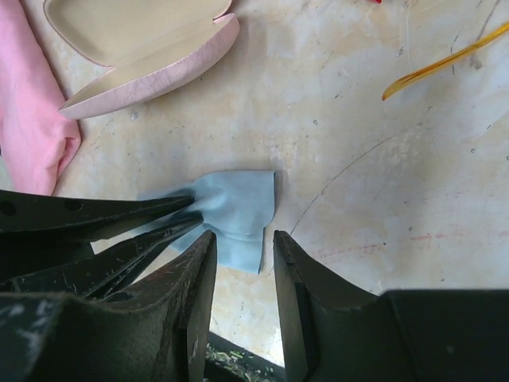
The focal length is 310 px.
[INFO] approach-axis distance from the gripper tips to the pink oval case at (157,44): 14.3 centimetres
[INFO] the pink oval case left/right of gripper: left
[INFO] distance from fingertips to the small light blue cloth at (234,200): 5.5 centimetres
